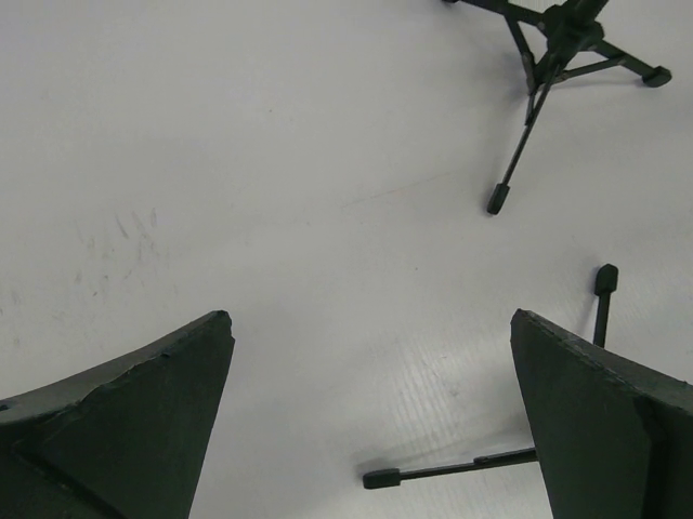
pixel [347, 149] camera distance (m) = 0.33
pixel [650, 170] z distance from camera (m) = 0.34
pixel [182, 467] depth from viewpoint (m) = 0.11
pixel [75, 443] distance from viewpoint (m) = 0.07
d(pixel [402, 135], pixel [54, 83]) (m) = 0.24
